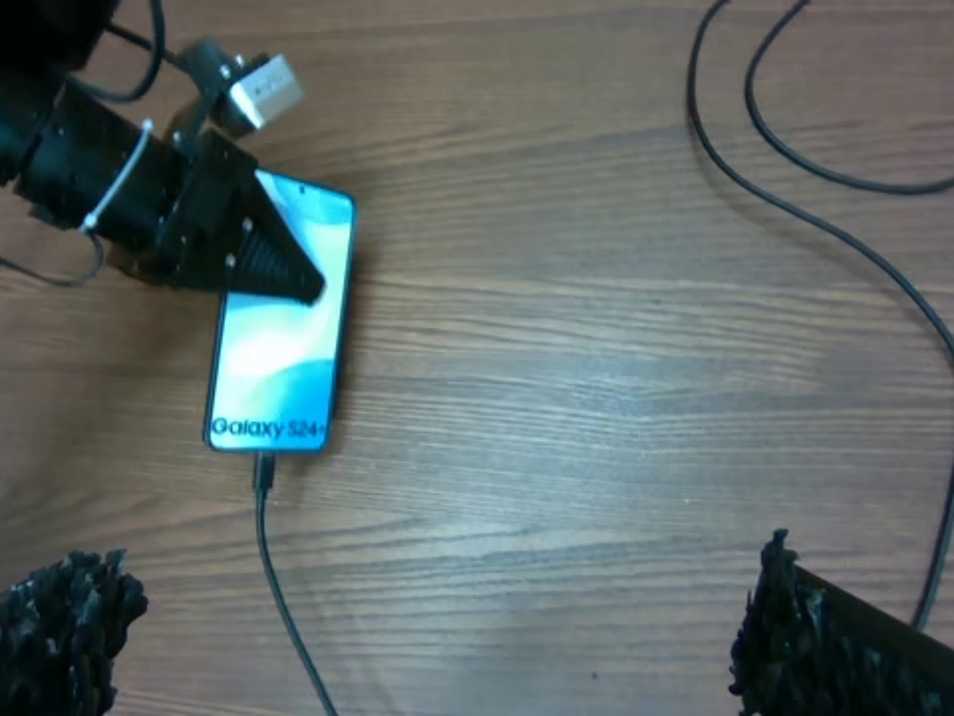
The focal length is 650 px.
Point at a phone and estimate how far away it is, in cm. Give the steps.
Location: (277, 351)
Endpoints: (221, 308), (342, 323)
Span in pixels = √((342 − 221)² + (323 − 308)²) = 122 px
Real span ≈ 6.9 cm
Distance from the camera = focal length × real span ÷ span in pixels = 650 × 6.9 ÷ 122 = 36.8 cm
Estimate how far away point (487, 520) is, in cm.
40.2
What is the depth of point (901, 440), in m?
0.380
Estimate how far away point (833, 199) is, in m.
0.423
